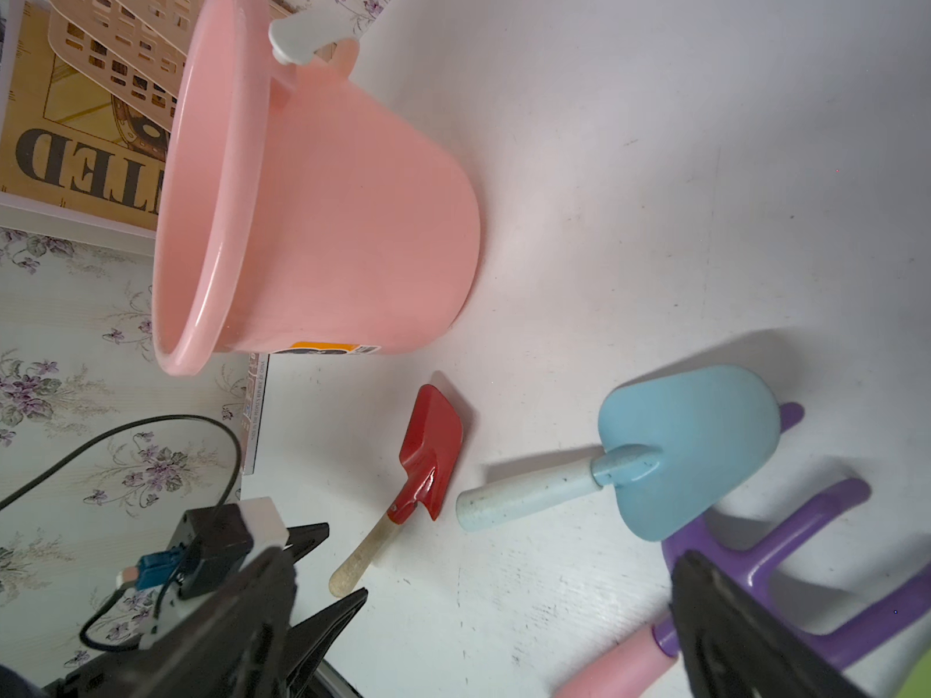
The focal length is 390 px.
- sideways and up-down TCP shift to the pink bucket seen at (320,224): 8.2 cm to the left / 5.0 cm up
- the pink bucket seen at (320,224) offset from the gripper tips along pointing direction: 14.8 cm
